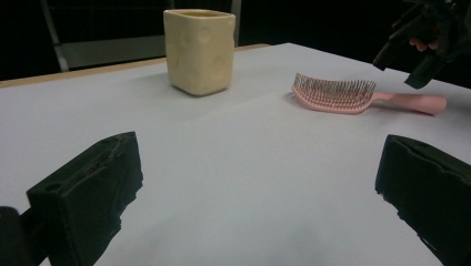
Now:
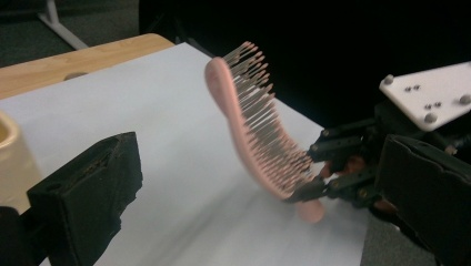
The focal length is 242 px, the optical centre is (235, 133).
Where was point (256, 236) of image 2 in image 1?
[375, 113]
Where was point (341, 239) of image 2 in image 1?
[463, 124]
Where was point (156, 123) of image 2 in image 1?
[280, 69]
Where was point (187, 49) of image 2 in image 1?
[290, 45]
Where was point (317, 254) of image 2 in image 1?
[437, 126]
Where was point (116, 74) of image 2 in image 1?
[247, 53]
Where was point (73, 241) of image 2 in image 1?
on the gripper
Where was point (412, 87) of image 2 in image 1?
out of view
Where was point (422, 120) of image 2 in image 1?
out of view
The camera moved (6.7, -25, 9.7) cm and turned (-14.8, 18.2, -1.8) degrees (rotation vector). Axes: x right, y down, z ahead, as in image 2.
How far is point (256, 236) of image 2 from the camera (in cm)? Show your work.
In image 1: (375, 113)
Lens distortion: small
With the camera's turn undone = (375, 113) rotated by (14.8, -18.2, 1.8) degrees = (291, 56)
Parallax in y = 56 − 236 = -180 px
Pixels from centre = 56 − 133 = -77 px
Depth = (focal length × move down − pixels from centre × move ahead) / parallax = (242 × (-25) − (-77) × 9.7) / (-180) = (-6050 − (-746.9)) / (-180) = -5303.1 / (-180) = 29.5 cm
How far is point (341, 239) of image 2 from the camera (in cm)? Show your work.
In image 1: (463, 124)
Lens distortion: small
With the camera's turn undone = (463, 124) rotated by (14.8, -18.2, 1.8) degrees = (354, 72)
Parallax in y = 72 − 239 = -167 px
Pixels from centre = 72 − 133 = -61 px
Depth = (focal length × move down − pixels from centre × move ahead) / parallax = (242 × (-25) − (-61) × 9.7) / (-167) = (-6050 − (-591.7)) / (-167) = -5458.3 / (-167) = 32.7 cm
